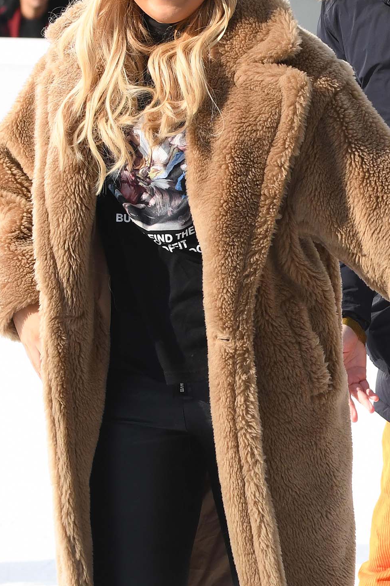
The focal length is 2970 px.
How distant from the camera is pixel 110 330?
4180 mm

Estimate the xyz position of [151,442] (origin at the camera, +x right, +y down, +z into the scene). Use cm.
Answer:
(-6, 21, 416)

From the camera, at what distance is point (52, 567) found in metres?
7.99

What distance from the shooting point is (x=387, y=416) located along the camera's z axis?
5.21 metres

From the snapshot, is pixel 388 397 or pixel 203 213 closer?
pixel 203 213

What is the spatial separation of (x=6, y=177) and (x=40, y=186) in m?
0.26

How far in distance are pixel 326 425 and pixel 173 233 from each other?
0.34 m

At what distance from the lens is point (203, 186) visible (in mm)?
3900

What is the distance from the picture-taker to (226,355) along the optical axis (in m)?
3.91

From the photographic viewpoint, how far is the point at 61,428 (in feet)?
13.4

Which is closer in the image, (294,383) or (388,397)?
(294,383)

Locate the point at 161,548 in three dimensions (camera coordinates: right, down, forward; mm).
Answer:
(-48, 359, 4172)

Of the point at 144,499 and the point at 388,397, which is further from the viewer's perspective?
the point at 388,397

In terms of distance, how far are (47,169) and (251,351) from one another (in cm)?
39

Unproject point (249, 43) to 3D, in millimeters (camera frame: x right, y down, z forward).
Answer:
(73, -333, 3991)

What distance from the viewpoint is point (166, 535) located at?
4.17 metres

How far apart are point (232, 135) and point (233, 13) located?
0.22 metres

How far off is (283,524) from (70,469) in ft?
1.00

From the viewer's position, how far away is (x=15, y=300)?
14.0 ft

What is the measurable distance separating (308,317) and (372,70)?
108 cm

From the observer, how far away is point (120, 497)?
4.16 m
